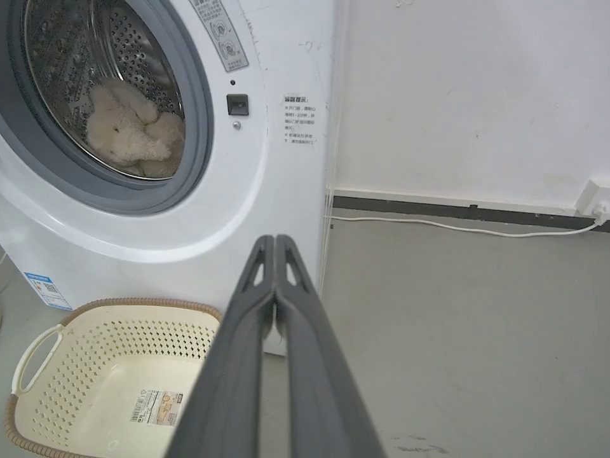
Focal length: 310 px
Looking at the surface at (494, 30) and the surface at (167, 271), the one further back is the surface at (494, 30).
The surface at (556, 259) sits 84cm from the camera.
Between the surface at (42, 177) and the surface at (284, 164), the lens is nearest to the surface at (284, 164).
